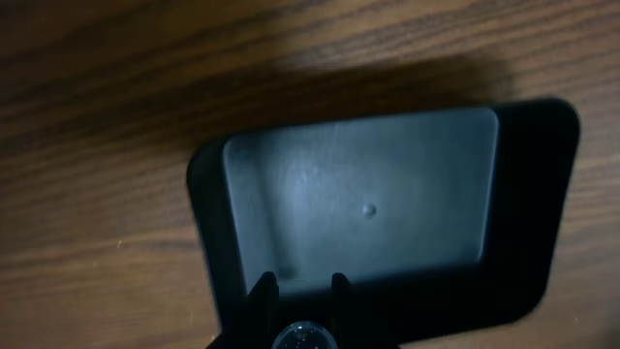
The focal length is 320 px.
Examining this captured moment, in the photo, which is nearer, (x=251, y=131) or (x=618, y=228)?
(x=251, y=131)

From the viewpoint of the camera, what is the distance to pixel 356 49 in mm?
163

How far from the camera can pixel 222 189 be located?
17.1 centimetres

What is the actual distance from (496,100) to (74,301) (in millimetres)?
279

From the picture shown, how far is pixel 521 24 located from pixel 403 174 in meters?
0.105

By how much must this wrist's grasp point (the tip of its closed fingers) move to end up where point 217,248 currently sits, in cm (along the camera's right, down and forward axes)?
(-4.6, 0.3, 7.1)

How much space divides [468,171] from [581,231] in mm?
115

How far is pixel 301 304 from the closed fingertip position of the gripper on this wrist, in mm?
110

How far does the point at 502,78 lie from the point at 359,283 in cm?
15.1

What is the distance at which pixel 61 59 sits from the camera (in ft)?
0.476

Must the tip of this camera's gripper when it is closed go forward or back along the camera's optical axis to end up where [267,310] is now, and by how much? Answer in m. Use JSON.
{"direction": "back", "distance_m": 0.020}

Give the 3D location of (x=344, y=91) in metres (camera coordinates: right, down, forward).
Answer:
(0.022, -0.045, 0.168)

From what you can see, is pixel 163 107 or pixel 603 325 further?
pixel 603 325

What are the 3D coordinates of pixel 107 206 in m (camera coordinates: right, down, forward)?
(-0.107, 0.017, 0.170)

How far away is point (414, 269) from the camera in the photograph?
0.679ft

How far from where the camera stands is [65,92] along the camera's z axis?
14.9cm

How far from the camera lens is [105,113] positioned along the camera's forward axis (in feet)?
0.508

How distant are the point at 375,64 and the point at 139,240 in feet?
0.542

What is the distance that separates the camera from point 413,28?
0.539 ft

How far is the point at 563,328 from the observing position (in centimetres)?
25.7

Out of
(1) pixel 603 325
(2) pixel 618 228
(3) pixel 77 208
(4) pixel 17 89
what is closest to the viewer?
(4) pixel 17 89

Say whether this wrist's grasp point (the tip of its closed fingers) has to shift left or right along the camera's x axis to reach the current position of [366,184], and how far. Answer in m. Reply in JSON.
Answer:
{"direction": "right", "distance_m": 0.037}

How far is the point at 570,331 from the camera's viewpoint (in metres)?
0.259

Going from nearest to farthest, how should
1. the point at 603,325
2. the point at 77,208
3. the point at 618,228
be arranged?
1. the point at 77,208
2. the point at 618,228
3. the point at 603,325

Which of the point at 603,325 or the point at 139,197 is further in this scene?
the point at 603,325

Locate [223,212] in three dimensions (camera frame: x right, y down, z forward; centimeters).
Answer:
(-4.4, 2.0, 17.2)

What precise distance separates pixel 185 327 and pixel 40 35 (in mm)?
177
